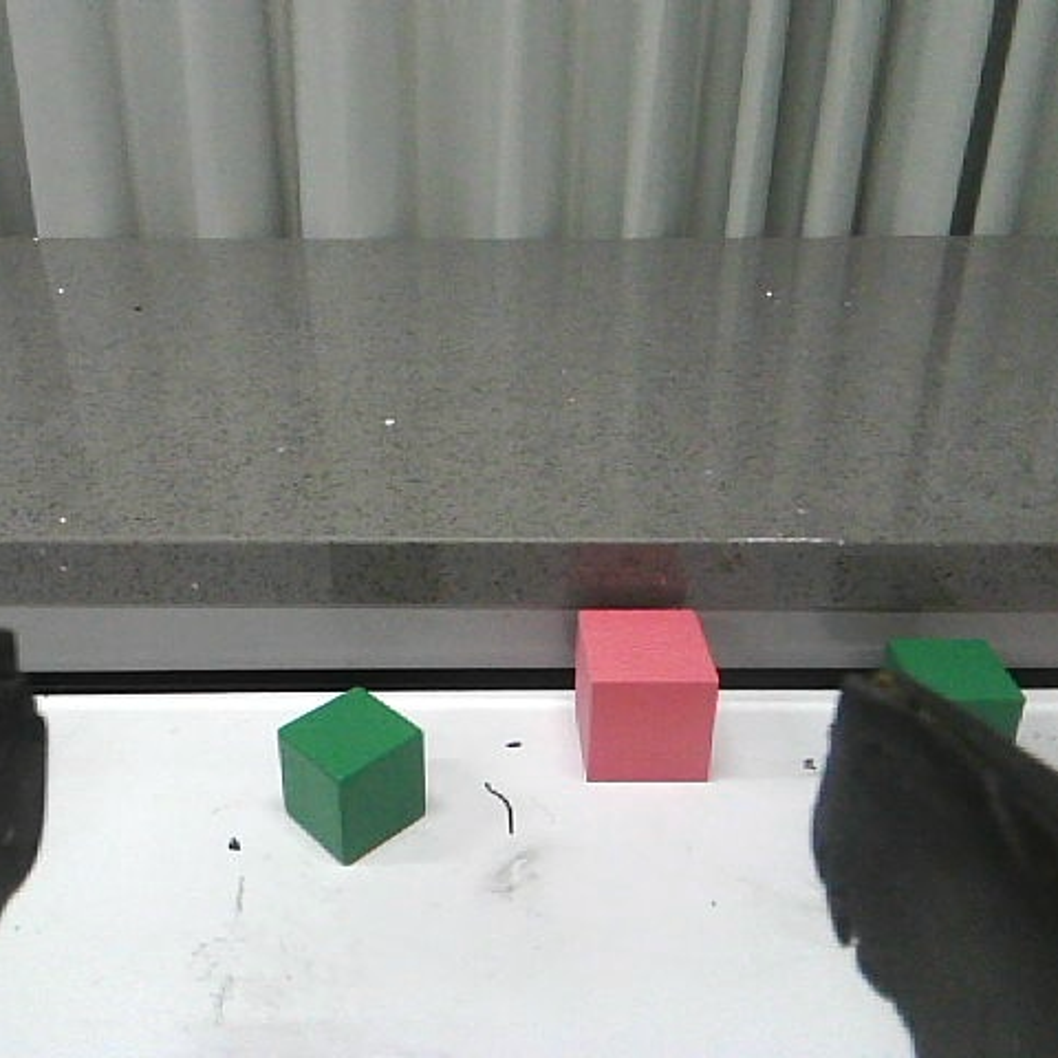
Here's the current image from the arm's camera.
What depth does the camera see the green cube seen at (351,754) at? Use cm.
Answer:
About 47 centimeters from the camera.
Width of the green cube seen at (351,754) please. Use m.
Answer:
0.07 meters or so.
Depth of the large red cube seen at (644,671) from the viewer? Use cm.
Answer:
Somewhere near 50 centimeters.
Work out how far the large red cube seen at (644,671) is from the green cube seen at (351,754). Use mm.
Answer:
roughly 140 millimeters
